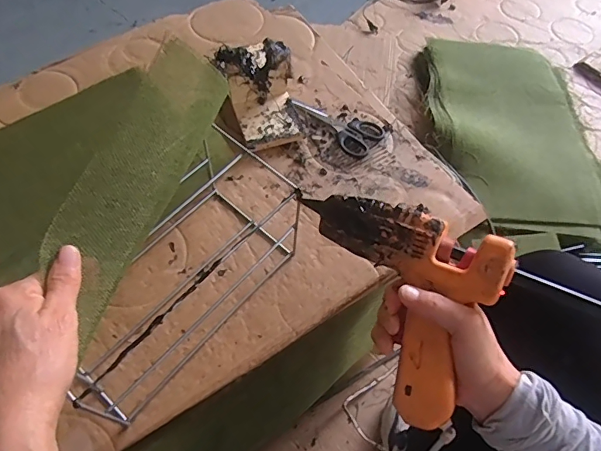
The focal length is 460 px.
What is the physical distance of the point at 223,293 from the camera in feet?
1.70

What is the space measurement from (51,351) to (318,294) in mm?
299

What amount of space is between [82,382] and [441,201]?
456mm

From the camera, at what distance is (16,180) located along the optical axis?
0.59m

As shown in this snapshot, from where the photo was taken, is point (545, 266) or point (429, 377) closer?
point (429, 377)

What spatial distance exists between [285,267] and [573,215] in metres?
0.70

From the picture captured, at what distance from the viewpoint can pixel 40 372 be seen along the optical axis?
0.26 metres

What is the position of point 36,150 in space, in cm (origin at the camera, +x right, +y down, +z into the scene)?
(-35.2, -10.0, 61.2)

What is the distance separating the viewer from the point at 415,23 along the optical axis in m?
1.32

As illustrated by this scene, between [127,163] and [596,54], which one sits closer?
[127,163]

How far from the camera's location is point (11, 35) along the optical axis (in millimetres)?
1262

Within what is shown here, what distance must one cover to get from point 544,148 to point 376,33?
0.56 m

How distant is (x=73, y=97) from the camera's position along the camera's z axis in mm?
663

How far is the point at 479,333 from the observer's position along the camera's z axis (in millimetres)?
341

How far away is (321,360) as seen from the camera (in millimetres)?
684

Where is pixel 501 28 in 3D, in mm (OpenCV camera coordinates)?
(583, -570, 1328)

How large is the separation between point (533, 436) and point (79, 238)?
363 millimetres

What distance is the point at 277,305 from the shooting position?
0.51m

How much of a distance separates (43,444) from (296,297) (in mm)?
306

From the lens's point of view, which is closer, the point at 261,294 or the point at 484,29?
the point at 261,294

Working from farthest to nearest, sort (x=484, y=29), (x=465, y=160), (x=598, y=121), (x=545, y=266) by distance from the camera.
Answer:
(x=484, y=29) → (x=598, y=121) → (x=465, y=160) → (x=545, y=266)

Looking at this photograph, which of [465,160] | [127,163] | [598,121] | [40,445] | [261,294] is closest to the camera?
[40,445]

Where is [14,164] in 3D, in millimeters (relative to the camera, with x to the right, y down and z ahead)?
(-374, -80, 600)
